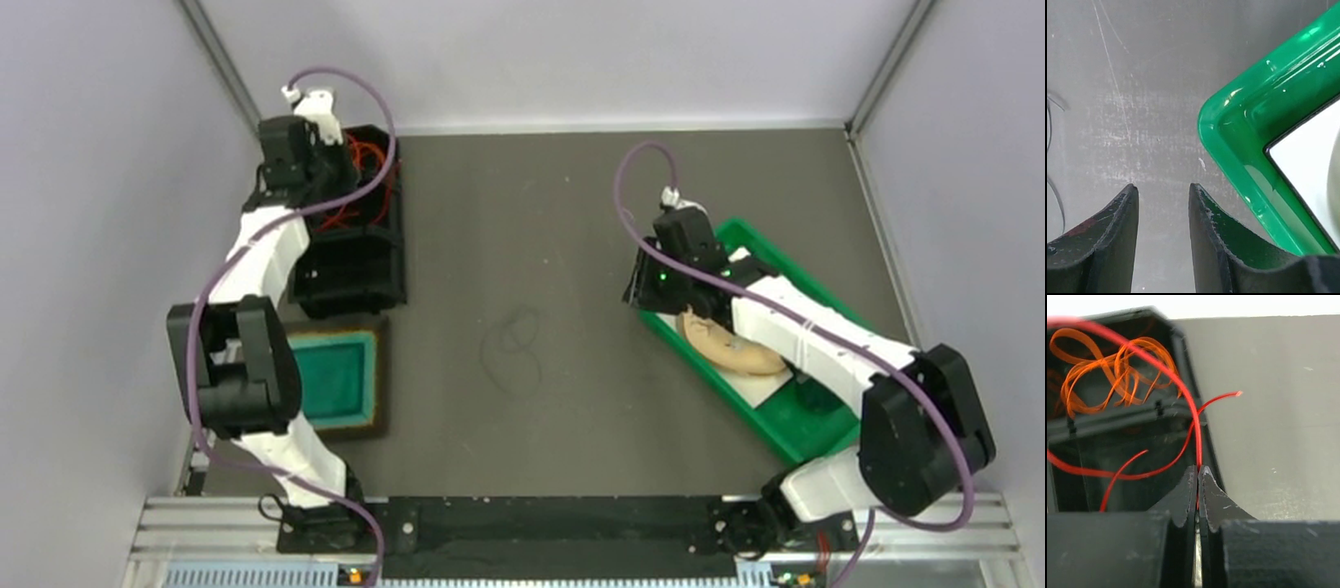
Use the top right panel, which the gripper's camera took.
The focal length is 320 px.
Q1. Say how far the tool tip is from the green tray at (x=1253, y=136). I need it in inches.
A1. 3.4

